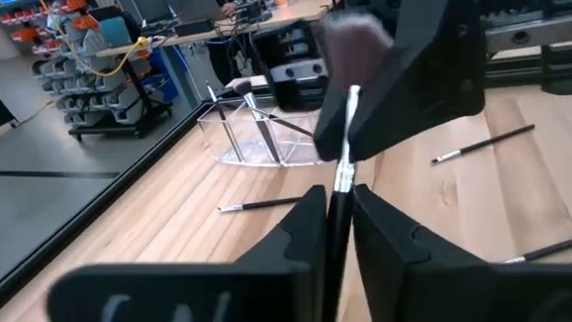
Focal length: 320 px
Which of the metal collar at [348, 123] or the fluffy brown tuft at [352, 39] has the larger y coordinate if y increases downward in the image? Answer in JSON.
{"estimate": "the metal collar"}

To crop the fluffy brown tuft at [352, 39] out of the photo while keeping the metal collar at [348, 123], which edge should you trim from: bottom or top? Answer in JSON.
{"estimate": "top"}

